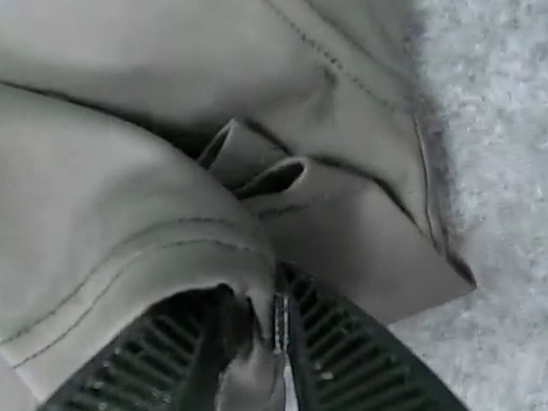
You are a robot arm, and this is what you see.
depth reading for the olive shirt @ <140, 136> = 0.153 metres
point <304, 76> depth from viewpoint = 0.165 metres
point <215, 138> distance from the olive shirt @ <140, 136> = 0.023 metres
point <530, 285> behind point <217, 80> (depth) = 0.041 metres
